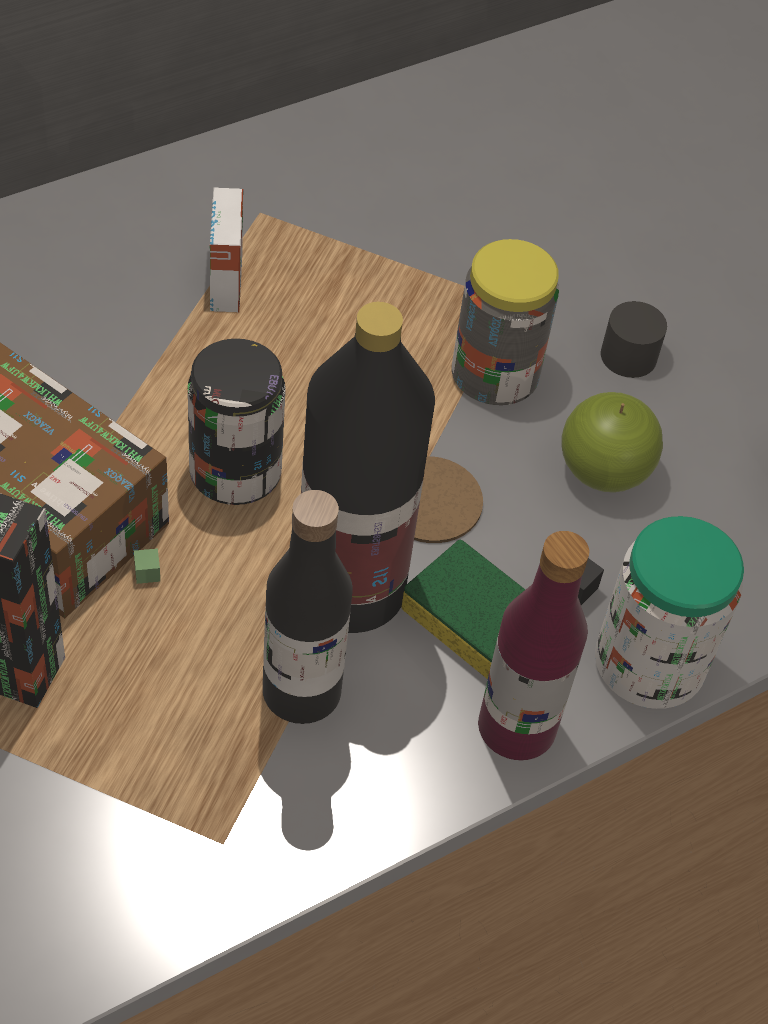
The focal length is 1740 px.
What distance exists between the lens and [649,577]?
1.23 m

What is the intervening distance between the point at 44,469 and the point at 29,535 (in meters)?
0.17

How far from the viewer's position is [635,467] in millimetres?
1405

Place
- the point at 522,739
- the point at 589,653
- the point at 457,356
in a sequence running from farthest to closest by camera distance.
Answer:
the point at 457,356 > the point at 589,653 > the point at 522,739

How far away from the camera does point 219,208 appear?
150.0 centimetres

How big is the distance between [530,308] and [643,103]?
0.45 meters

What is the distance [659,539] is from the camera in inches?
49.31

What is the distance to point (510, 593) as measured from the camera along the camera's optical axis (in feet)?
4.42

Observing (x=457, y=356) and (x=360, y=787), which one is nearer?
(x=360, y=787)

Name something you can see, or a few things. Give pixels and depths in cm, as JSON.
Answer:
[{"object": "bottle", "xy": [307, 616], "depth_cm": 118.7}]

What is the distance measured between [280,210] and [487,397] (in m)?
0.29

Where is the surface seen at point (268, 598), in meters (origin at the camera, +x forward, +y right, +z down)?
(1.201, -0.080, 0.060)

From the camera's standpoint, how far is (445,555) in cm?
136.6

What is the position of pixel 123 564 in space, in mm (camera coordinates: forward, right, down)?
(1372, -205, 41)

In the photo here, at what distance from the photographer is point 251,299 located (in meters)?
1.55

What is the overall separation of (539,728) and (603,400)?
0.30 m

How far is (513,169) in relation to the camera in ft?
5.52

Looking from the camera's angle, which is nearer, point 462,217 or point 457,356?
point 457,356
